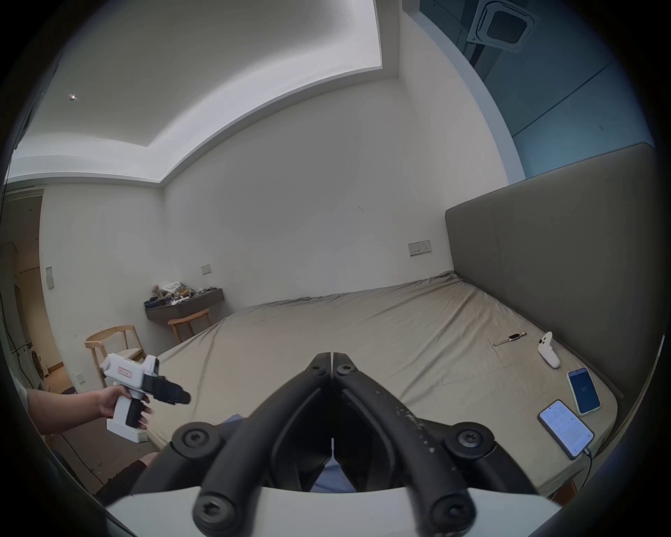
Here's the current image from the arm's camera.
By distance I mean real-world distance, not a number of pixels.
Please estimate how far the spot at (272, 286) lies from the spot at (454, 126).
roughly 1.88 m
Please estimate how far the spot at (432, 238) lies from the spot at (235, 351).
roughly 1.53 m
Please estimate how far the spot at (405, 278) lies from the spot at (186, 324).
roughly 2.17 m
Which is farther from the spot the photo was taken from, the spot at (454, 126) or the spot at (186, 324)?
the spot at (186, 324)
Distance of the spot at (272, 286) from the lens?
roughly 1.79 m
